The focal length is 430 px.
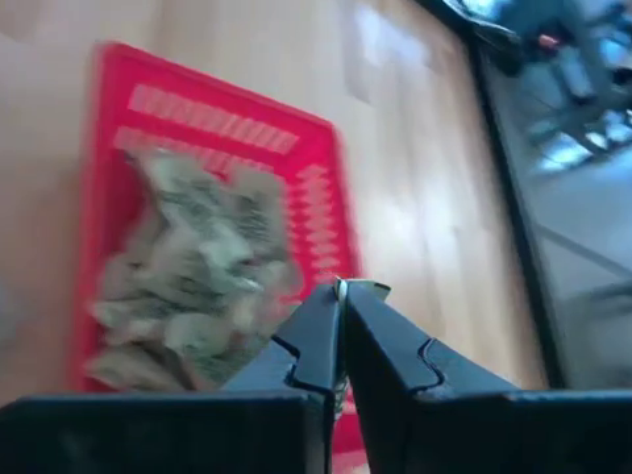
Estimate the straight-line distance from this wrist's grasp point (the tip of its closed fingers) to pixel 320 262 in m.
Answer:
0.095

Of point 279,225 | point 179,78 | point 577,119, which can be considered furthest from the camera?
point 577,119

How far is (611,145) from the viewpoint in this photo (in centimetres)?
307.1

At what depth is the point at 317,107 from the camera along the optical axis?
0.993ft

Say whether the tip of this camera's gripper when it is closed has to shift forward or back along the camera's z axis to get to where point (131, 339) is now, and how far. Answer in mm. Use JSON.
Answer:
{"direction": "forward", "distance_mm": 41}

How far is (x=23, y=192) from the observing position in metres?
0.165

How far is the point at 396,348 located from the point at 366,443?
0.088 feet

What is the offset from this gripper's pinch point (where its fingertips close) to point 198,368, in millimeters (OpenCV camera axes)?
(-52, 30, 47)

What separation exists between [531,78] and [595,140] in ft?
2.117

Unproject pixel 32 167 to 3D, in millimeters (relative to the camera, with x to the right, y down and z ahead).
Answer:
(-115, -28, 171)

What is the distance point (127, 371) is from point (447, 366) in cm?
12.1

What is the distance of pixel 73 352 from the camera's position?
157 millimetres

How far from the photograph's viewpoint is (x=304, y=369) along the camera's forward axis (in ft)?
0.211

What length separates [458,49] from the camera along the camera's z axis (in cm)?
50.6

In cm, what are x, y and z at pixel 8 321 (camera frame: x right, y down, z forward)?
(-10.8, 3.0, 14.8)

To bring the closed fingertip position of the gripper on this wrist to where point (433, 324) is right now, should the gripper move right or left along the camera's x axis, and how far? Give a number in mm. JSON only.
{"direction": "right", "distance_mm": 73}

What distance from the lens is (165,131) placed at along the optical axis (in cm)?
18.7

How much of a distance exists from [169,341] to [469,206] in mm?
311

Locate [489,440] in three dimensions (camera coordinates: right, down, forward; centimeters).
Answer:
(1.7, 2.0, 4.3)

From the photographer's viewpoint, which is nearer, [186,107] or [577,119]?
[186,107]

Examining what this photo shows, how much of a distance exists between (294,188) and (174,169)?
6.3 cm

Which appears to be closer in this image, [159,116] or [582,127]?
[159,116]

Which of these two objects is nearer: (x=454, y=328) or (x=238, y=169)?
(x=238, y=169)

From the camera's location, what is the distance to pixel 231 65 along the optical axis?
264mm

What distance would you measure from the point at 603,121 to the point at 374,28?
333.8cm

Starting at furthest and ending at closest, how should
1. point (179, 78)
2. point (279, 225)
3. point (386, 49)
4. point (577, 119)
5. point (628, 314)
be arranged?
point (577, 119)
point (628, 314)
point (386, 49)
point (279, 225)
point (179, 78)

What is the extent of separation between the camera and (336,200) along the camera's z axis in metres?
0.204
